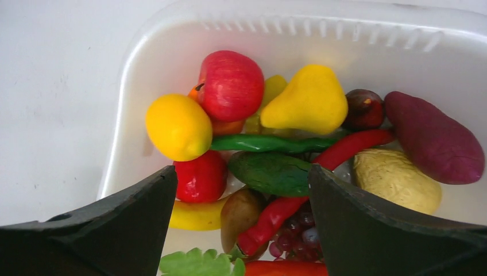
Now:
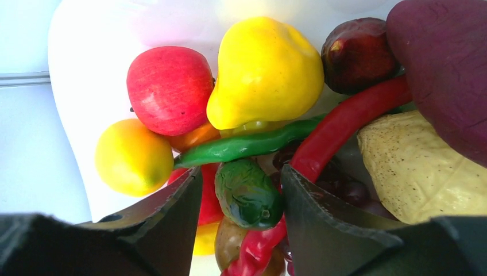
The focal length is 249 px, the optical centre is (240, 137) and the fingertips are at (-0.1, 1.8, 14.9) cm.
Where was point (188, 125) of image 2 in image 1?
[240, 116]
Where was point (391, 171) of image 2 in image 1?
[380, 176]
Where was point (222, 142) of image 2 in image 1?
[262, 137]
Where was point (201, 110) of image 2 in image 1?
[254, 109]
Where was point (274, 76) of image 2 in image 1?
[334, 106]
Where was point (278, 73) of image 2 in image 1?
[336, 105]
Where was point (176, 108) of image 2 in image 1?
[243, 101]
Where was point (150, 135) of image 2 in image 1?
[206, 114]
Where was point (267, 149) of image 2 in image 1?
[288, 150]
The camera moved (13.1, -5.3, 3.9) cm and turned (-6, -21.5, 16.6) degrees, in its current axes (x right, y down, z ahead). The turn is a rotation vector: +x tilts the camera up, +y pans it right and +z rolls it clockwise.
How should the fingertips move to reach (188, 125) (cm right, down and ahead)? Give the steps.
Same point in image 1: (240, 116)
Lens distortion: small
With the camera's turn undone = (240, 116) rotated by (6, 21.5, -16.6) degrees = (327, 74)
Disparity in x = 327 - 188 = 139 px
Pixels from centre = 327 - 240 = 87 px
Depth = (focal length · move right - pixels from centre · move ahead) / disparity = (249 · 13.1 - 87 · 3.9) / 139 = (3261.9 - 339.3) / 139 = 2922.6 / 139 = 21.0 cm
Right of the camera = (x - centre x) · depth / focal length = (188 - 240) · 21.0 / 249 = -4.4 cm
Down from the camera = (y - centre y) · depth / focal length = (125 - 137) · 21.0 / 249 = -1.0 cm
From the fingertips = (right, down, depth) - fingertips = (-4.4, -1.0, 21.0) - (-0.1, 1.8, 14.9) = (-4.3, -2.8, 6.1) cm
Between the fingers? no
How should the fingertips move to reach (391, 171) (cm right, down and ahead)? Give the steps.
Same point in image 1: (380, 176)
Lens distortion: small
With the camera's turn undone = (380, 176) rotated by (6, 21.5, -16.6) degrees = (548, 85)
Disparity in x = 548 - 391 = 157 px
Pixels from centre = 548 - 240 = 308 px
Depth = (focal length · move right - pixels from centre · move ahead) / disparity = (249 · 13.1 - 308 · 3.9) / 157 = (3261.9 - 1201.2) / 157 = 2060.7 / 157 = 13.1 cm
Right of the camera ≈ 8.1 cm
Down from the camera ≈ 1.8 cm
From the fingertips = (right, down, depth) - fingertips = (8.1, 1.8, 13.1) - (-0.1, 1.8, 14.9) = (8.2, 0.0, -1.8) cm
Between the fingers? no
